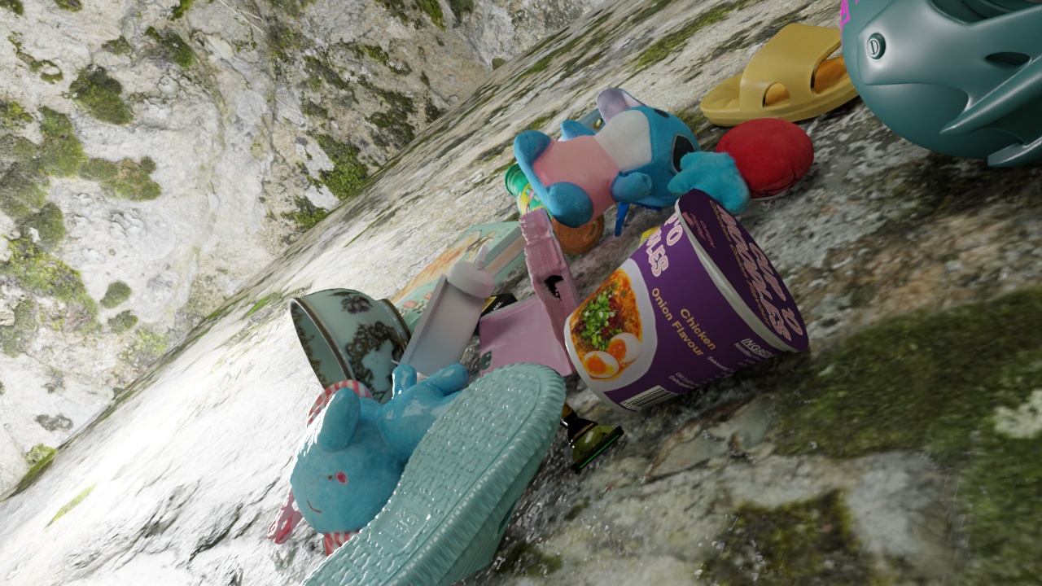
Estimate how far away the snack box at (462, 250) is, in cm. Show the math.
Endpoints: (396, 308), (521, 232)
True size ≈ 17.9 cm
Size in the image = √((521 − 396)² + (308 − 232)²) = 146 px
Focal length ≈ 750 px
Depth = focal length × true size ÷ size in the image = 750 × 17.9 ÷ 146 = 92.0 cm
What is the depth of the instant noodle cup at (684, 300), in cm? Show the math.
Endpoints: (589, 388), (766, 256)
True size ≈ 14.6 cm
Size in the image = √((766 − 589)² + (388 − 256)²) = 221 px
Depth = focal length × true size ÷ size in the image = 750 × 14.6 ÷ 221 = 49.5 cm
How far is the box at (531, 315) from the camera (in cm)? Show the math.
Endpoints: (538, 209), (536, 363)
True size ≈ 14.2 cm
Size in the image = √((538 − 536)² + (363 − 209)²) = 154 px
Depth = focal length × true size ÷ size in the image = 750 × 14.2 ÷ 154 = 69.2 cm
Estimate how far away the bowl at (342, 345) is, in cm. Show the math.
Endpoints: (297, 334), (410, 334)
True size ≈ 12.5 cm
Size in the image = 410 − 297 = 113 px
Depth = focal length × true size ÷ size in the image = 750 × 12.5 ÷ 113 = 83.0 cm
